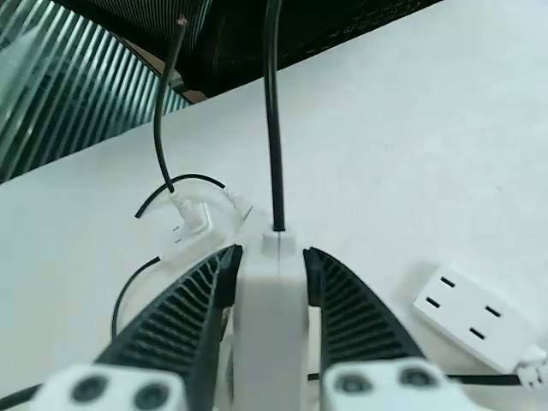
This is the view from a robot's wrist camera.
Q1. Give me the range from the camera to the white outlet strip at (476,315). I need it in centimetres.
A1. 17.9 centimetres

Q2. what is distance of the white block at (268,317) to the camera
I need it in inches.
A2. 4.5 inches

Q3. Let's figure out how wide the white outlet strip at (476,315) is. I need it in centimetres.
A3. 2.9 centimetres

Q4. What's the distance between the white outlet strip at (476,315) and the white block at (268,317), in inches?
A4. 4.5 inches

